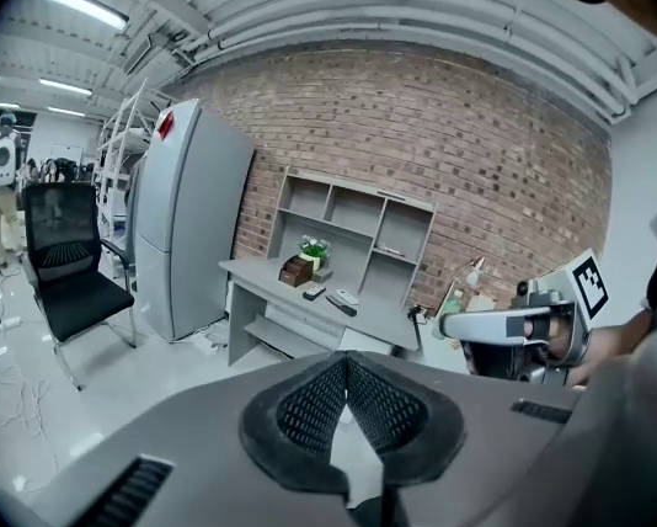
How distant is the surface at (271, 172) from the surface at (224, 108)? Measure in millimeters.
Somewhere around 1012 mm.
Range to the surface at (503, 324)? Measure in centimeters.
I'd say 11.5 cm.
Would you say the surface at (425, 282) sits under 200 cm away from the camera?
yes
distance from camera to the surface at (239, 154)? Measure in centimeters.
112.1 cm or so.
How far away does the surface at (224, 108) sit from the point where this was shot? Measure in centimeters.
Maybe 136.7 cm.
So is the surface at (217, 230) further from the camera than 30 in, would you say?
yes
